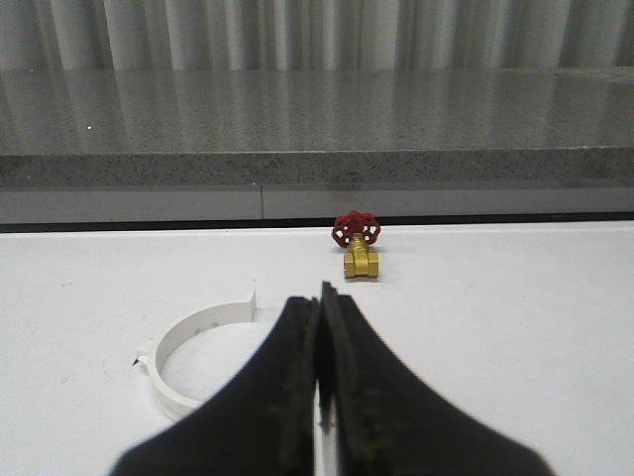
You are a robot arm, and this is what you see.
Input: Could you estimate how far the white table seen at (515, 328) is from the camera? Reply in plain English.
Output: Relative to the camera, the white table seen at (515, 328) sits at a depth of 41.1 centimeters.
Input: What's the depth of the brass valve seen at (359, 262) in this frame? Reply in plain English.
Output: Along the camera's viewing axis, the brass valve seen at (359, 262) is 47.5 centimeters out.
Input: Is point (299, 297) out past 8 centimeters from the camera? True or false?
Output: True.
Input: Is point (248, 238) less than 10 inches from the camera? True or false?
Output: False.
